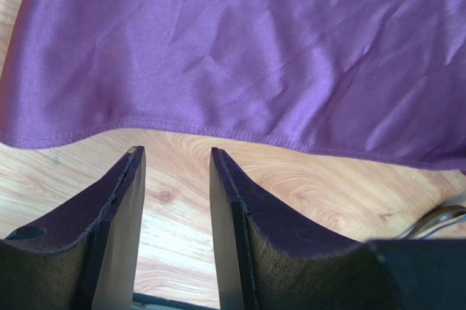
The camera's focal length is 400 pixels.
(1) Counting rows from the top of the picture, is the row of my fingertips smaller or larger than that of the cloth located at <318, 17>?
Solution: larger
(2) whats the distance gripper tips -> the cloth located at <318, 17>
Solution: 5.4in
